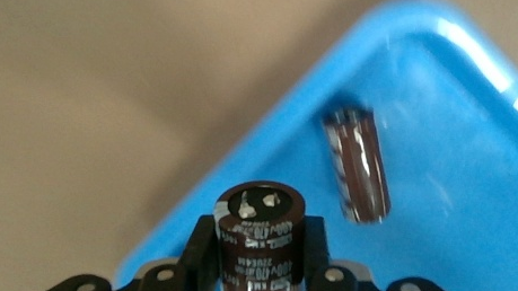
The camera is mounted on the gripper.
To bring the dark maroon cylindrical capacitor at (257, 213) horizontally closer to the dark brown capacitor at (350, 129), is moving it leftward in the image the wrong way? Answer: Yes.
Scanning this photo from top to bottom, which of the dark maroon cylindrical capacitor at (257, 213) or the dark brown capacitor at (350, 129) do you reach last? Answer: The dark maroon cylindrical capacitor.
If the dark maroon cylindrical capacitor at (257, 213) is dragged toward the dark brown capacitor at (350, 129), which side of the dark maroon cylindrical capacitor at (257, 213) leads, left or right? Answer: Right.
